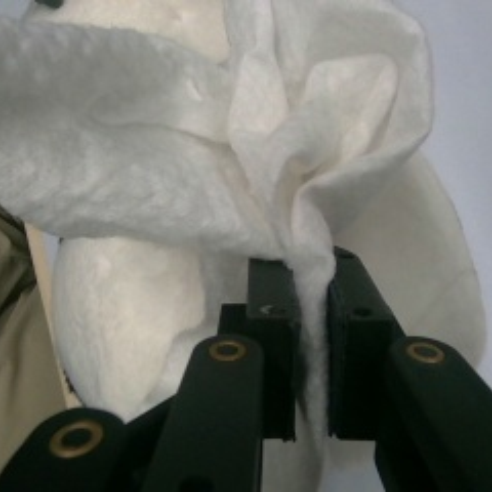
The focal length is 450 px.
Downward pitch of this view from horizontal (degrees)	75°
